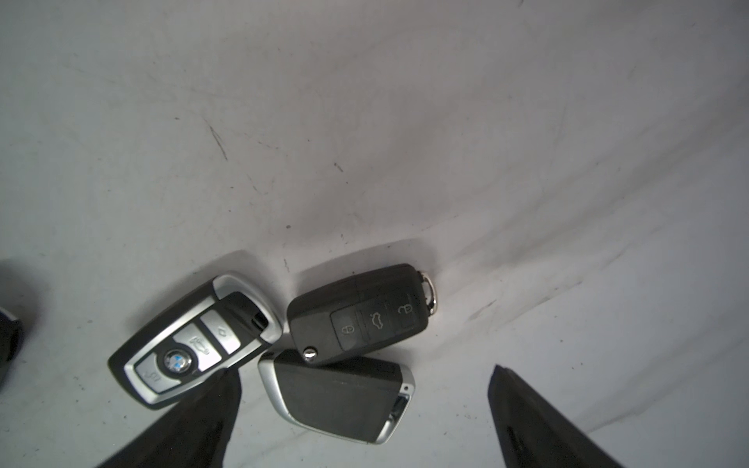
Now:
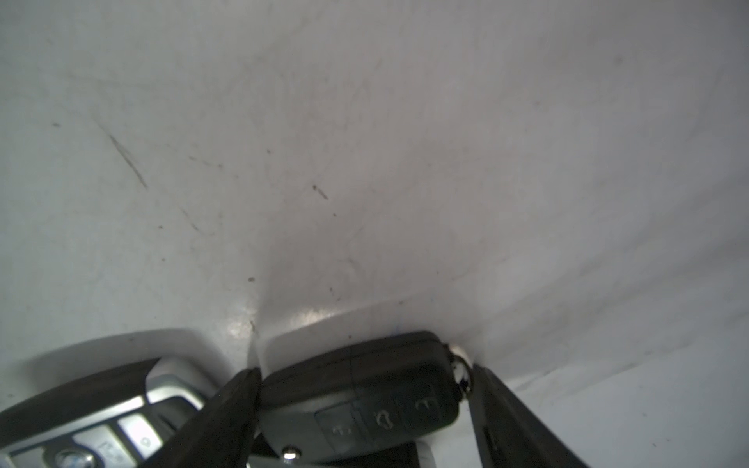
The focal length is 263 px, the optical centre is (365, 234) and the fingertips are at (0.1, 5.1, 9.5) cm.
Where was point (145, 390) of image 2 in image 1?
[214, 290]
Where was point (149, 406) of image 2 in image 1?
[219, 302]
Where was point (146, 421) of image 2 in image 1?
[218, 314]
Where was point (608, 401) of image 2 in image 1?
[535, 329]
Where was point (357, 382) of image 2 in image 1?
[360, 291]
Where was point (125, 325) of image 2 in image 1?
[192, 261]
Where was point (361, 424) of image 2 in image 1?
[361, 323]
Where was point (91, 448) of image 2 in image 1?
[187, 344]
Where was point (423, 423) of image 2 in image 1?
[403, 326]
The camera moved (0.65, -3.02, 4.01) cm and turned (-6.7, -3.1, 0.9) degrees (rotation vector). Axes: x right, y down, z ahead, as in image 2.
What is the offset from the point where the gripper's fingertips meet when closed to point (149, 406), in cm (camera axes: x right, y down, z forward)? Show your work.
Match in image 1: (219, 302)
Lens distortion: small
With the camera's turn undone = (219, 302) rotated by (6.7, 3.1, -0.9) degrees = (241, 271)
Disparity in y = 271 - 406 = -135 px
Pixels from centre = 271 - 234 = 37 px
Depth = (focal length * move down - pixels from centre * move ahead) / disparity = (263 * (-3.02) - 37 * 4.01) / (-135) = (-794.26 - 148.37) / (-135) = -942.63 / (-135) = 7.0 cm
Right of the camera ~ -5.7 cm
Down from the camera ~ 4.3 cm
From the fingertips = (right, down, depth) - fingertips = (-5.7, 4.3, 7.0) - (0.1, 5.1, 9.5) = (-5.8, -0.8, -2.5) cm
Between the fingers? no
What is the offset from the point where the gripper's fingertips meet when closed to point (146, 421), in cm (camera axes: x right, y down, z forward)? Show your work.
Match in image 1: (218, 314)
Lens distortion: small
With the camera's turn undone = (218, 314) rotated by (6.7, 3.1, -0.9) degrees = (241, 282)
Disparity in y = 282 - 421 = -139 px
Pixels from centre = 282 - 234 = 48 px
Depth = (focal length * move down - pixels from centre * move ahead) / disparity = (263 * (-3.02) - 48 * 4.01) / (-139) = (-794.26 - 192.48) / (-139) = -986.74 / (-139) = 7.1 cm
Right of the camera ~ -5.9 cm
Down from the camera ~ 4.7 cm
From the fingertips = (right, down, depth) - fingertips = (-5.9, 4.7, 7.1) - (0.1, 5.1, 9.5) = (-6.0, -0.4, -2.4) cm
Between the fingers? no
